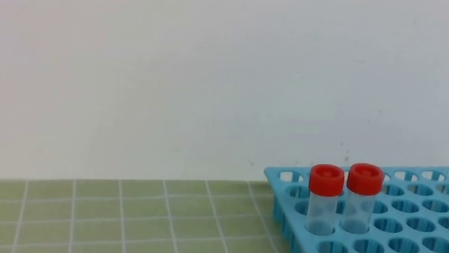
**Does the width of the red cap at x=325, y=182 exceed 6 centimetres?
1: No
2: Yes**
1

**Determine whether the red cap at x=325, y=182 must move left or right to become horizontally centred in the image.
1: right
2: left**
2

